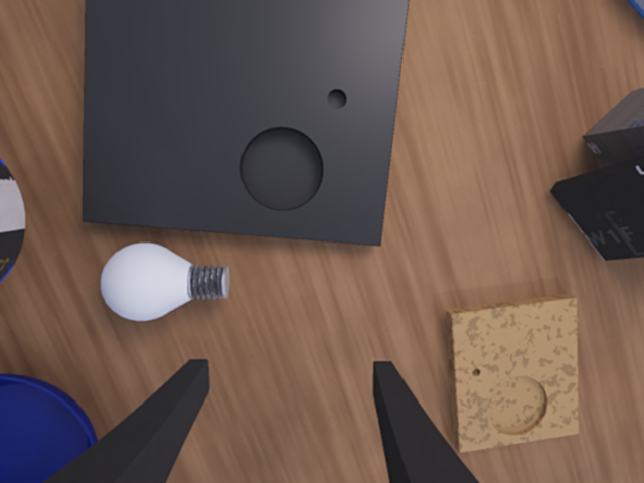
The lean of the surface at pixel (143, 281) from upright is 68 deg.
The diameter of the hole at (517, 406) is 36 mm.
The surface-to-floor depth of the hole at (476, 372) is 3 mm.
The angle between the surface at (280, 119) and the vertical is 90 deg.
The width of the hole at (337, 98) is 9 mm.
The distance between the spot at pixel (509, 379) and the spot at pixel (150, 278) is 200 mm.
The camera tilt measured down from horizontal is 81 deg.
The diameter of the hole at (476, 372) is 5 mm.
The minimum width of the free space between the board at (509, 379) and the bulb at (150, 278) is 119 mm.
